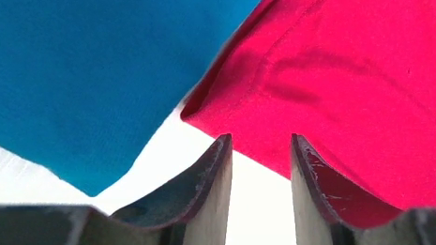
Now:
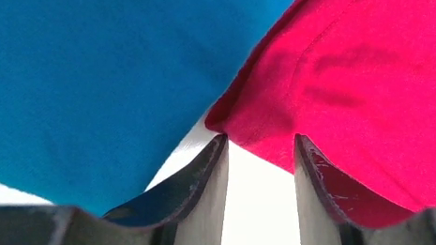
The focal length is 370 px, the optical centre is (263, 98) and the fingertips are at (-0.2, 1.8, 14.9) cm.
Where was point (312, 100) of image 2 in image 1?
[272, 96]
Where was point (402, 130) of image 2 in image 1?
[351, 124]
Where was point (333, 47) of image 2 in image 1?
[289, 51]
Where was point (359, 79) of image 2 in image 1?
[312, 78]
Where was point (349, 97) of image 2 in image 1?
[304, 94]
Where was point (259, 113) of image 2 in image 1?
[227, 106]
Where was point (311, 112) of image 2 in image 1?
[272, 106]
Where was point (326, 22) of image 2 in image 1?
[283, 30]
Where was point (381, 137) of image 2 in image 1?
[333, 130]
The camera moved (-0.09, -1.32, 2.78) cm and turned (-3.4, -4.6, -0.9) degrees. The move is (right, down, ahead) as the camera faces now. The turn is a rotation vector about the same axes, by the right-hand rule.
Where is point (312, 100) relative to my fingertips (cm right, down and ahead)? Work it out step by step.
Match in image 1: (272, 96)
Lens distortion: small
Corrected for the turn = (272, 96) rotated by (3.4, 4.6, 0.9) degrees = (302, 74)
Parallax in y = 74 - 100 = -26 px
Pixels from centre = 74 - 98 = -24 px
Depth = (focal length * move down - pixels from centre * move ahead) / parallax = (370 * (-1.32) - (-24) * 2.78) / (-26) = (-488.4 - (-66.72)) / (-26) = -421.68 / (-26) = 16.2 cm
Right of the camera = (x - centre x) * depth / focal length = (312 - 263) * 16.2 / 370 = 2.1 cm
Down from the camera = (y - centre y) * depth / focal length = (100 - 98) * 16.2 / 370 = 0.1 cm
From the fingertips = (right, down, depth) - fingertips = (2.1, 0.1, 16.2) - (-0.2, 1.8, 14.9) = (2.3, -1.7, 1.3) cm
Is that point where the fingertips would close? no
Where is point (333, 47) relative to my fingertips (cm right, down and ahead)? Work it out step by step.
Match in image 1: (289, 51)
Lens distortion: small
Corrected for the turn = (289, 51) rotated by (3.4, 4.6, 0.9) degrees = (320, 29)
Parallax in y = 29 - 47 = -18 px
Pixels from centre = 29 - 98 = -69 px
Depth = (focal length * move down - pixels from centre * move ahead) / parallax = (370 * (-1.32) - (-69) * 2.78) / (-18) = (-488.4 - (-191.82)) / (-18) = -296.58 / (-18) = 16.5 cm
Right of the camera = (x - centre x) * depth / focal length = (333 - 263) * 16.5 / 370 = 3.1 cm
Down from the camera = (y - centre y) * depth / focal length = (47 - 98) * 16.5 / 370 = -2.3 cm
From the fingertips = (right, down, depth) - fingertips = (3.1, -2.3, 16.5) - (-0.2, 1.8, 14.9) = (3.3, -4.1, 1.6) cm
Is that point where the fingertips would close? no
